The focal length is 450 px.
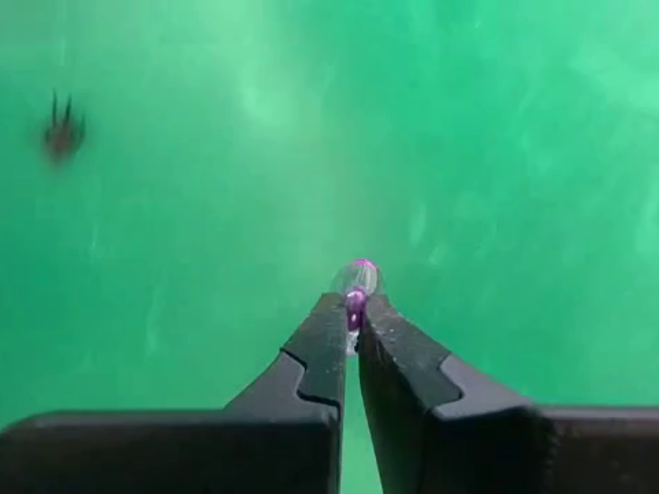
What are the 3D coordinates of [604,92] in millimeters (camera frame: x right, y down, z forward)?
(103, -58, 168)

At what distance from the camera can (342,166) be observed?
184mm

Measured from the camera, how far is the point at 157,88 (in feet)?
0.682

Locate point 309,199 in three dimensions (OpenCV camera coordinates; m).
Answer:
(-0.008, -0.019, 0.184)

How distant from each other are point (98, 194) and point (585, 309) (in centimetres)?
20.8

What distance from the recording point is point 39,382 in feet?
0.641

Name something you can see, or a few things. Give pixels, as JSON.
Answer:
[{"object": "purple trinket", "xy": [359, 279]}]

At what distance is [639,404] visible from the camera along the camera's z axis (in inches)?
5.91

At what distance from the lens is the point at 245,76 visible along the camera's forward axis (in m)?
0.200

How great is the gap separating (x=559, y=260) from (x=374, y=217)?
0.069 m

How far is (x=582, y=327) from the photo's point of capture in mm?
157

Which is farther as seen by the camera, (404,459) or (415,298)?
(415,298)

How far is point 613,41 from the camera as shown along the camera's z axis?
0.560 feet

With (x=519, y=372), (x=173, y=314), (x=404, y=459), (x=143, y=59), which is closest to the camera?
(x=404, y=459)

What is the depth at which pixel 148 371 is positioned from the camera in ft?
0.610

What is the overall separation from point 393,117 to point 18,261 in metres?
0.185

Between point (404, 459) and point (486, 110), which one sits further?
point (486, 110)
